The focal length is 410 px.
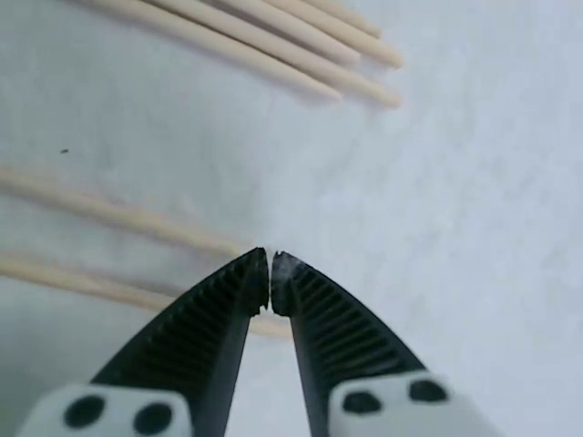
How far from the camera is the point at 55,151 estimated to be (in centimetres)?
13.8

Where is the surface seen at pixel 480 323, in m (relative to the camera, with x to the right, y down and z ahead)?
(0.080, 0.046, 0.171)

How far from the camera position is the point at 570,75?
16.3 cm

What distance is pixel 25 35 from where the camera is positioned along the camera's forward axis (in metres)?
0.133

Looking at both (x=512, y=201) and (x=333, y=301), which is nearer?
(x=333, y=301)

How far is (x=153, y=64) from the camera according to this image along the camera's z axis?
140 millimetres

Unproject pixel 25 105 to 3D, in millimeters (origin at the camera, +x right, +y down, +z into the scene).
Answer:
(-85, -35, 135)

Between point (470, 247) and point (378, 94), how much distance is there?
71 millimetres

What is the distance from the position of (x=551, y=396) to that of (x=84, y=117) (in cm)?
22.0

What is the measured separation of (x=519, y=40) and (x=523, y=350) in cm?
12.6

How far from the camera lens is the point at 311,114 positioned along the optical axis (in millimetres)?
150

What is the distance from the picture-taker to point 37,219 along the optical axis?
140 mm

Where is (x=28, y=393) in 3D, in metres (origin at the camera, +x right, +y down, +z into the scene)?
(-0.092, 0.064, 0.147)

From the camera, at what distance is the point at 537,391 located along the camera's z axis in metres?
0.180

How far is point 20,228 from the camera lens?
140 millimetres

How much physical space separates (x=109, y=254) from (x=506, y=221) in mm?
152

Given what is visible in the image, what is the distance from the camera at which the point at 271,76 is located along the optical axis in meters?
0.146

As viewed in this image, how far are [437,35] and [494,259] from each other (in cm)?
9.0

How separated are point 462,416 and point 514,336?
0.120 metres

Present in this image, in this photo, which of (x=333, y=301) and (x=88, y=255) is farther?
(x=88, y=255)
